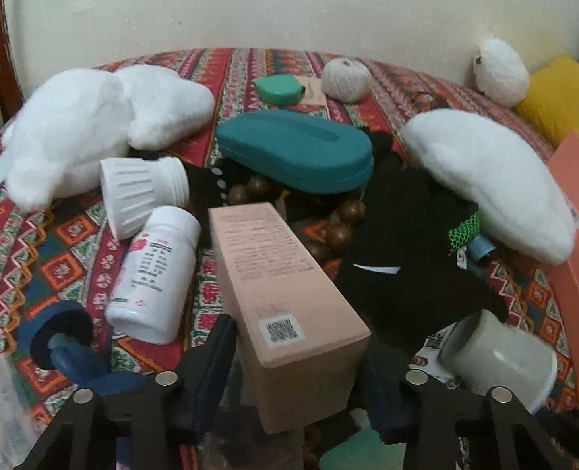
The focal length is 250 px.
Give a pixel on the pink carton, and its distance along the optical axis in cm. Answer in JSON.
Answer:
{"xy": [287, 291], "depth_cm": 10.1}

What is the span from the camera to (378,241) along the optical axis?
0.161m

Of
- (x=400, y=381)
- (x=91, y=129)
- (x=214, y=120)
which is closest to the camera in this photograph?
(x=400, y=381)

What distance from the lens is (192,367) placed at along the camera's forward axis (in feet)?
0.243

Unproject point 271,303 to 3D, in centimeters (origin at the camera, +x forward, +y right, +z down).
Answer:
(9.5, -0.7, 2.7)

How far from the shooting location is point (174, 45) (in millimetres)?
447

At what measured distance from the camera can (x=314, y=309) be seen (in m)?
0.093

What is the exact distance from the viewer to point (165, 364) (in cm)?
13.1

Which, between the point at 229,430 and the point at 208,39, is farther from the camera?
the point at 208,39

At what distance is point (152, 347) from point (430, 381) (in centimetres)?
15.9

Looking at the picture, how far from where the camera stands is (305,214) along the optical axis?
7.52 inches

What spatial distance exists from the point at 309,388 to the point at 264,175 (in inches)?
5.97

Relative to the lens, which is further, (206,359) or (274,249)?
(274,249)

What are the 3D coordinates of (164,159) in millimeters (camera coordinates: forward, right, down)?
(192, -109, -67)

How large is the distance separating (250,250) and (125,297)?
0.080 m

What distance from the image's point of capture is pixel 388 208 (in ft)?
0.576

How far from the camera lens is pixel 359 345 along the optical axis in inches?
3.23
